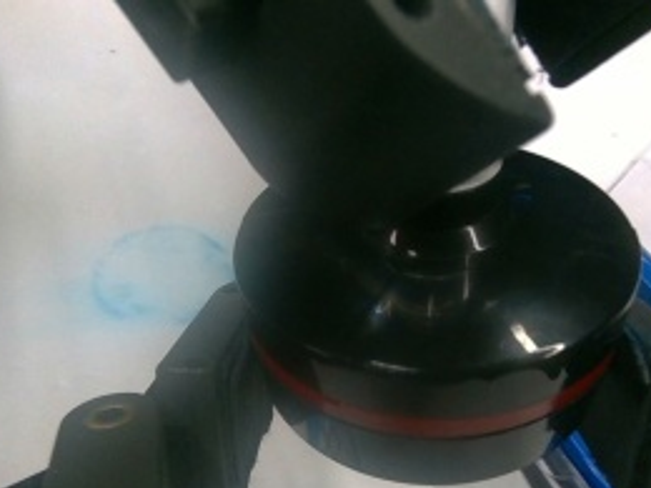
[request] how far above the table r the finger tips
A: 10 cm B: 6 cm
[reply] B
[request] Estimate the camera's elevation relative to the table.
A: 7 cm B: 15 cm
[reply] B
